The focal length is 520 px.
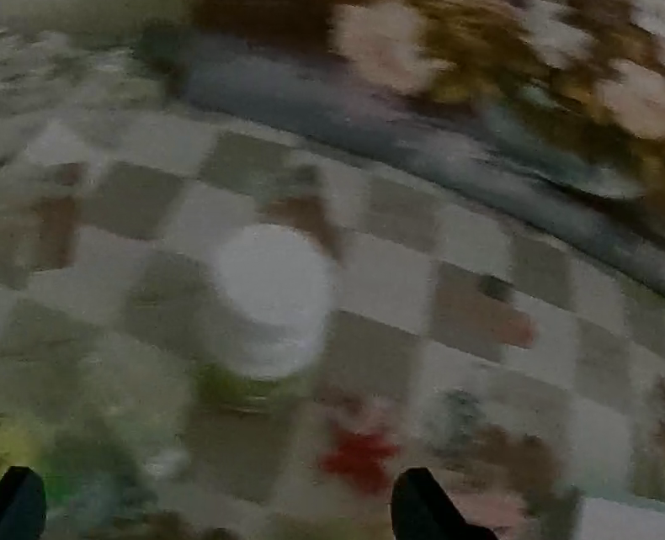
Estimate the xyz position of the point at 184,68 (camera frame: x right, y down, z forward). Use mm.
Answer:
(-114, -171, 396)

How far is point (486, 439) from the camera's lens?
0.989 ft

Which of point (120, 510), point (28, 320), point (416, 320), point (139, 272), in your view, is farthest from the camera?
point (416, 320)

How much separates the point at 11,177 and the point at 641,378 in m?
0.499

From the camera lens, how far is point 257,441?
26.8cm

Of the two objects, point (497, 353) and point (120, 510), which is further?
point (497, 353)

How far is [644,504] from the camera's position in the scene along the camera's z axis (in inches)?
10.83

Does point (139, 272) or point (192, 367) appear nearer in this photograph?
point (192, 367)

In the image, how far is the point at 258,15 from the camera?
36.1 cm

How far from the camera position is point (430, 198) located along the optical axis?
410 millimetres

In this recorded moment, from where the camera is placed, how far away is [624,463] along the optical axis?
1.036ft

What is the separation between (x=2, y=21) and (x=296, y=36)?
14.41 inches

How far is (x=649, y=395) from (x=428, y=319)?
0.681 feet

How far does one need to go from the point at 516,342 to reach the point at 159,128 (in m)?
0.316

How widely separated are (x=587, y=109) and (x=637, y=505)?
281mm

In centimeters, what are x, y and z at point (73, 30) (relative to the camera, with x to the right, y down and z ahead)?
(-25.8, -26.8, 46.1)

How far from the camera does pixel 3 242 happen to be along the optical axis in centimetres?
28.5

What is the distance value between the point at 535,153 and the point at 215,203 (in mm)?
254

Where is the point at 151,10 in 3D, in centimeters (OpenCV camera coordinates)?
(-16.2, -26.4, 44.5)

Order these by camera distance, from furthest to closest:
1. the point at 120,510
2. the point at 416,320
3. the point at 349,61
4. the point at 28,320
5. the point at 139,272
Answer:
the point at 349,61, the point at 416,320, the point at 139,272, the point at 28,320, the point at 120,510

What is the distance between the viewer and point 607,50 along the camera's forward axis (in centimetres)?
32.4

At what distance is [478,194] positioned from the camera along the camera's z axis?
42.2 cm
